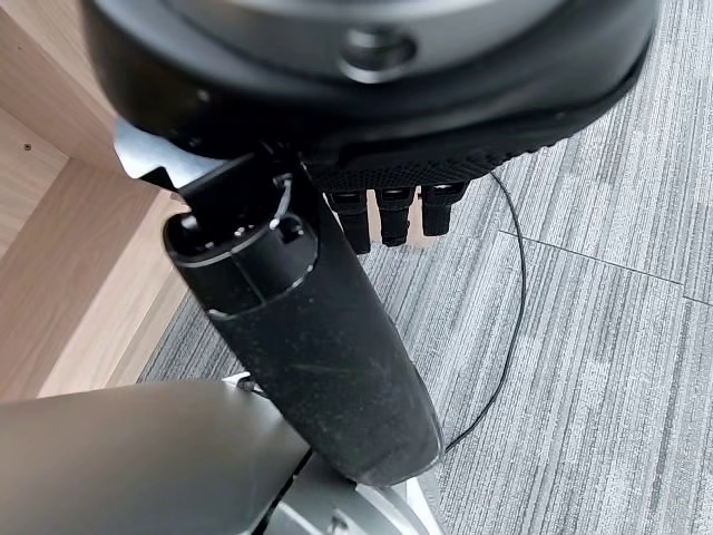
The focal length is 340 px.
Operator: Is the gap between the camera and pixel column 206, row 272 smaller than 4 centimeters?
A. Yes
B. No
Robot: B.
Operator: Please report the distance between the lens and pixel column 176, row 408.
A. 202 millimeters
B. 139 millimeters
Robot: B.
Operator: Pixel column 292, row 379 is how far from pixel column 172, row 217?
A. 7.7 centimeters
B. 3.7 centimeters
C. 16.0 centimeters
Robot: B.
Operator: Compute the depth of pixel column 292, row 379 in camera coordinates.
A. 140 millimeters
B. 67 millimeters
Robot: B.
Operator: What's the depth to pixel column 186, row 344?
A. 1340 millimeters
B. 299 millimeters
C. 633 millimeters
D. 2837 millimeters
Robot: C.
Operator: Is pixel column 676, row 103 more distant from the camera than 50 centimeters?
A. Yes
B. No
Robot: A.
